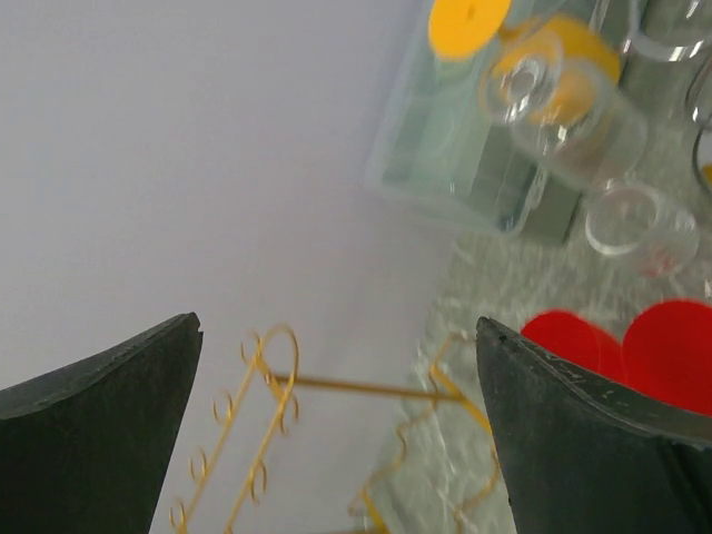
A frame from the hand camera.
For this image, determine the depth of point [366, 363]. Reply in plain English.
76.0 centimetres.
Checking: how far is point [696, 127] from my camera right now? Reply in plain English.
The depth is 53.0 centimetres.
What's the distance from my viewpoint to point [147, 239]? Reply in plain English.
56.5 centimetres, roughly.
Which is the far one, point [278, 307] or point [589, 501]? Reply in plain English.
Point [278, 307] is deeper.
Which object lies further away from the lens, point [190, 485] or point [591, 128]? Reply in plain English.
Point [190, 485] sits farther back.
Find the real distance, not the image one, between point [591, 128] and point [589, 501]. Reply in plain English.
I get 28.8 centimetres.
Based on this photo, what's the distance between point [147, 239] and point [366, 363]? Reply in plain English.
I get 37.6 centimetres.
